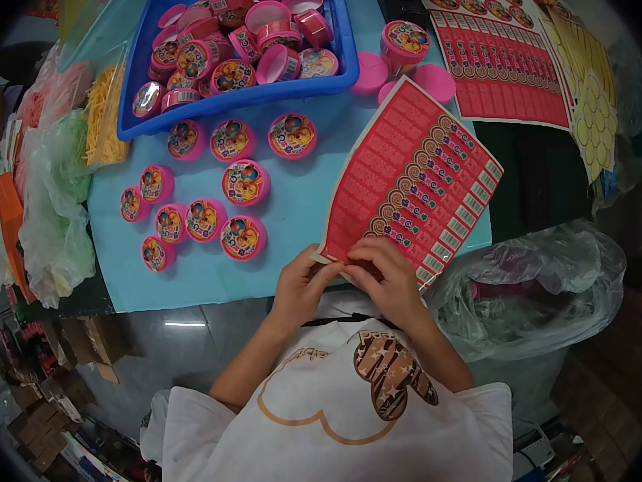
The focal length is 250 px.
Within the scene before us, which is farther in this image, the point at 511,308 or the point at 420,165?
the point at 511,308

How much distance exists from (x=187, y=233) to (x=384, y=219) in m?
0.289

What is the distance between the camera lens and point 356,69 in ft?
0.761

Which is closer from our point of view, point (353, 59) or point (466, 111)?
point (353, 59)

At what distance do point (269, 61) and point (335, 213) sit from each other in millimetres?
248

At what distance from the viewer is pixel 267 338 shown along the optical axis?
0.285 meters

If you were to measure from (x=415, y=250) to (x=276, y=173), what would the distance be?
22.4 cm

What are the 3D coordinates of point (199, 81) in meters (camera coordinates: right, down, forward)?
(-0.184, -0.245, 0.285)

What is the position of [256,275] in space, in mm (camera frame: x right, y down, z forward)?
(-99, 53, 368)

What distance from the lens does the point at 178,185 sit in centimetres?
35.1

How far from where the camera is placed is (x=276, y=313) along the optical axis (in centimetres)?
28.1

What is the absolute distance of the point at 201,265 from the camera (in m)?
0.368

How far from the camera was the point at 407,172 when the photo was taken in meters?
0.305

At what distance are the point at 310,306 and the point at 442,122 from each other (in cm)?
29.7

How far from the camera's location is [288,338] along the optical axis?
27.9 centimetres

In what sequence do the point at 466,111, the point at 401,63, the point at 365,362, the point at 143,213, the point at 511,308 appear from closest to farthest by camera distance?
1. the point at 365,362
2. the point at 401,63
3. the point at 466,111
4. the point at 143,213
5. the point at 511,308

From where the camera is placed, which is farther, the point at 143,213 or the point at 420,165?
the point at 143,213

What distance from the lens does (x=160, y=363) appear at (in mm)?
1287

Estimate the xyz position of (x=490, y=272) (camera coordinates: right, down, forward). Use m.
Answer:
(0.393, 0.071, 0.470)

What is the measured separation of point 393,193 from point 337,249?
4.33 inches

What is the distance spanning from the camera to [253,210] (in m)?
0.349

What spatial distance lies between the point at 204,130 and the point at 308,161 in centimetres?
18.1

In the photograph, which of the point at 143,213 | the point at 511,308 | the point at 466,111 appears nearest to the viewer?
the point at 466,111
